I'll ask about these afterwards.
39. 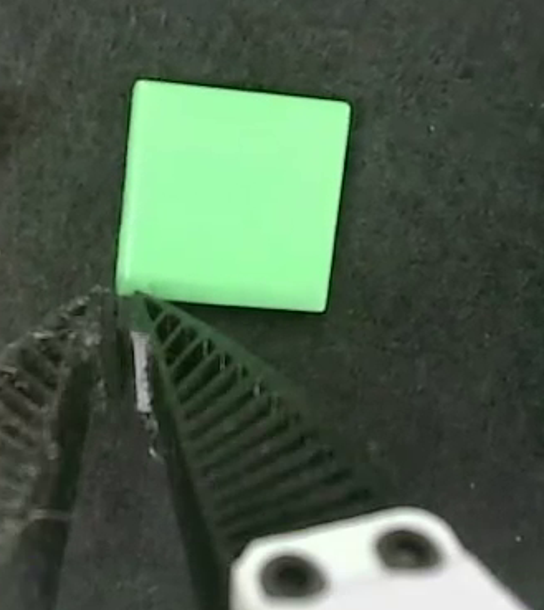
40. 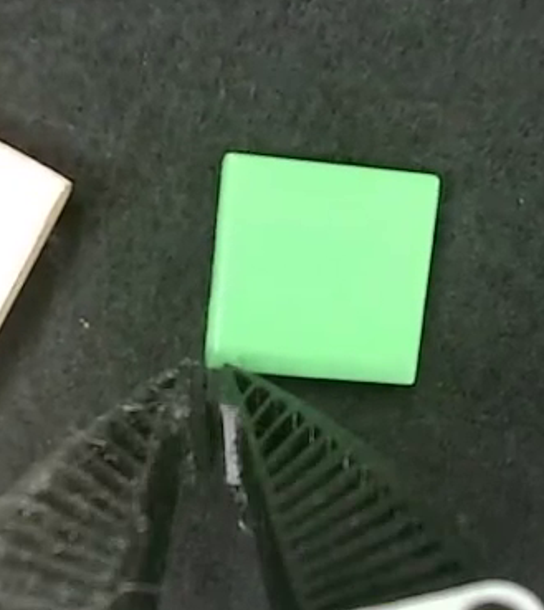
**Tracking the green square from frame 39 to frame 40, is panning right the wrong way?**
No

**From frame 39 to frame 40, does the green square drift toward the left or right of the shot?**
Right

